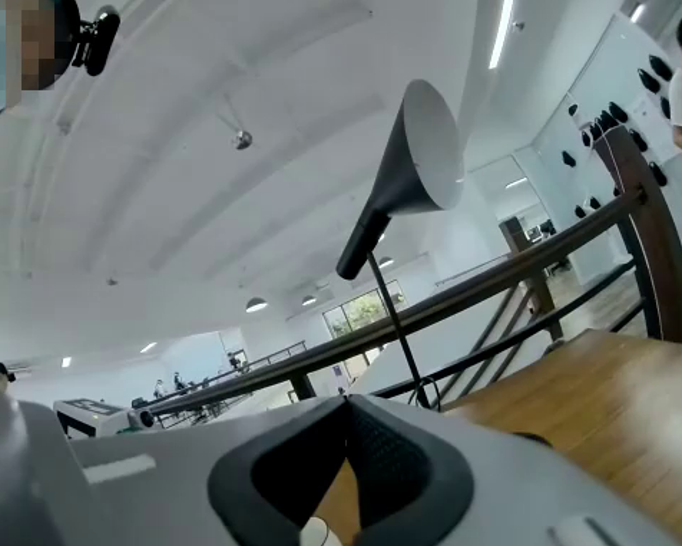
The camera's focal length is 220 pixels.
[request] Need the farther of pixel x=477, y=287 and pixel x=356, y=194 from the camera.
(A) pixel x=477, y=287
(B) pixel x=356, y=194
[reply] B
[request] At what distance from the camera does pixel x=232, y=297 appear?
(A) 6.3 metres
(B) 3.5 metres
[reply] A
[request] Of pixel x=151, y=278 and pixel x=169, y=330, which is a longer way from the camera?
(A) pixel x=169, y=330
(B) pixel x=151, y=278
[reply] A
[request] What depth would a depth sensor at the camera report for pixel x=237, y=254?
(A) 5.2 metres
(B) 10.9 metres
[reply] A
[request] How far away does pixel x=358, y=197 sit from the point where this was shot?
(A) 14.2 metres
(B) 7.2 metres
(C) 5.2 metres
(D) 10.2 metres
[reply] C
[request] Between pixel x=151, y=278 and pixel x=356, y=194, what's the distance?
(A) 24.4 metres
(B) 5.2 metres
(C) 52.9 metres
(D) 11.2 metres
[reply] B
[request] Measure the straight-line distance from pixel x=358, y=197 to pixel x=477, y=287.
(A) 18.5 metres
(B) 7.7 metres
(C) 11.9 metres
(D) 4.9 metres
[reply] D
